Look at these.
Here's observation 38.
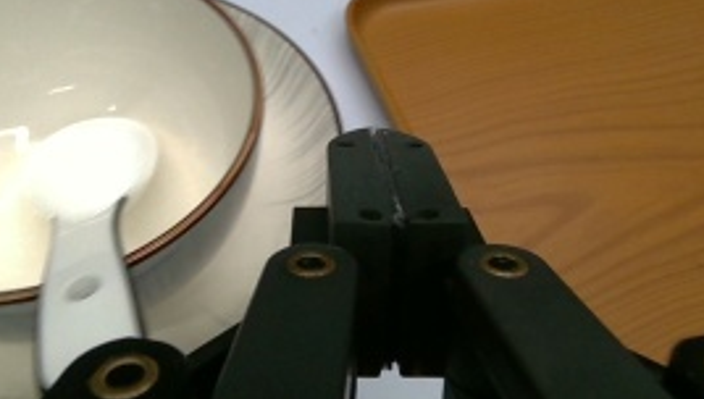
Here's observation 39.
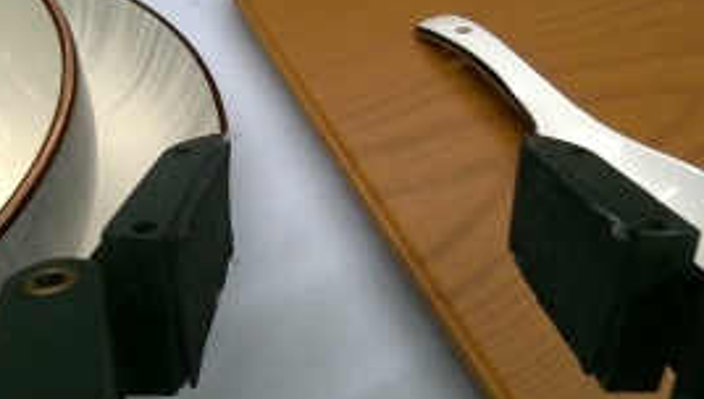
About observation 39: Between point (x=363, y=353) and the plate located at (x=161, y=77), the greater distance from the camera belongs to the plate located at (x=161, y=77).
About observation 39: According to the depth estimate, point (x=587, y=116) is 18.3 cm from the camera.
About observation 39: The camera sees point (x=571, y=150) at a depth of 10.0 cm.
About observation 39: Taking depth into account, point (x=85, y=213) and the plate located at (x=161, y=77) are 7.6 cm apart.
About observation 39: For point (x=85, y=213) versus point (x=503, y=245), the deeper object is point (x=503, y=245).
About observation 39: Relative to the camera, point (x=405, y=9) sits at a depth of 23.1 cm.
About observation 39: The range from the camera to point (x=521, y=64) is 19.5 cm.
